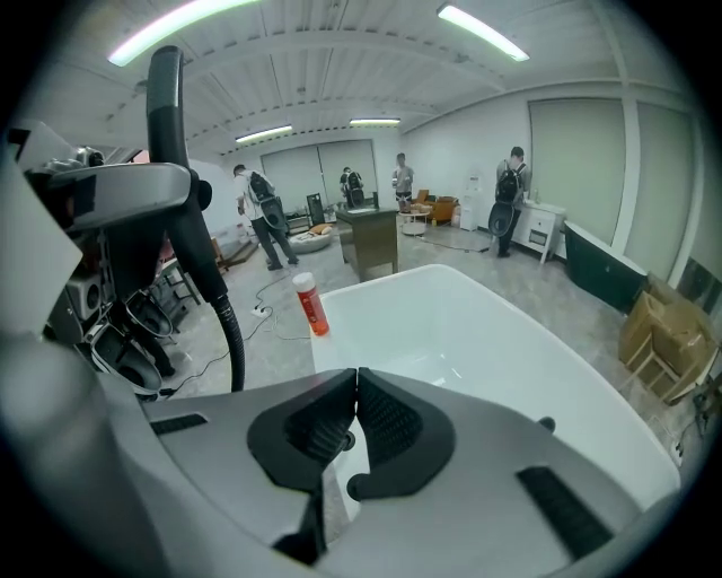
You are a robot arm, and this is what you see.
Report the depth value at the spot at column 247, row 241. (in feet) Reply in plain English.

It's 14.6ft away.

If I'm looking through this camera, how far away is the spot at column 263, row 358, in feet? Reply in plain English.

Looks like 3.9ft.

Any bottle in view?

yes

